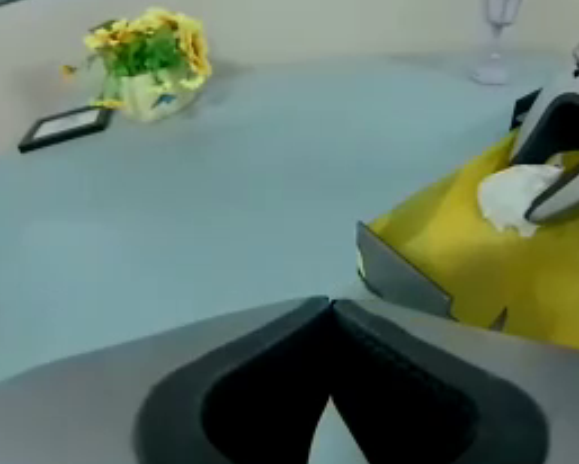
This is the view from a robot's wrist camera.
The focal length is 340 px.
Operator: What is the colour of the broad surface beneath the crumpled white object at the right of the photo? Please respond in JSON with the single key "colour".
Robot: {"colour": "yellow"}
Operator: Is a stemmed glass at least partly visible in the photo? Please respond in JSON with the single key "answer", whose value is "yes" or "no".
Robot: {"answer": "yes"}
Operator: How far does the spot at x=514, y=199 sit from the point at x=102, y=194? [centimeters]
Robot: It comes to 43.3 cm.
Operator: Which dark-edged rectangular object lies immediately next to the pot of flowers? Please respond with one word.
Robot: Frame
